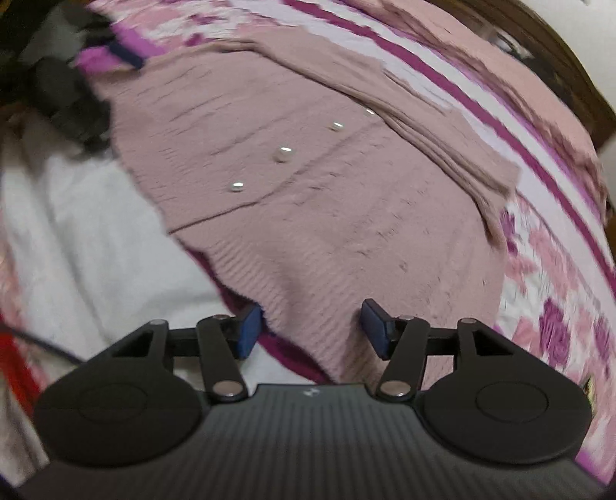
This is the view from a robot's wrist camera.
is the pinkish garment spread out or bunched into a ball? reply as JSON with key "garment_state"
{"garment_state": "spread out"}
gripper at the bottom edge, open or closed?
open, fingers apart
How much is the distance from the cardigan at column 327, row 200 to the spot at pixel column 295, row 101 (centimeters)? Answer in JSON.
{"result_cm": 13.8}
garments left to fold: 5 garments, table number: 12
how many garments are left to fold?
5 garments
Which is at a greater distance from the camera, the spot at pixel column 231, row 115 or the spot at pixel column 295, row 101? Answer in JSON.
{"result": "spot at pixel column 295, row 101"}
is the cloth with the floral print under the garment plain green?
No, it's white and pink with a floral print and darker magenta parts.
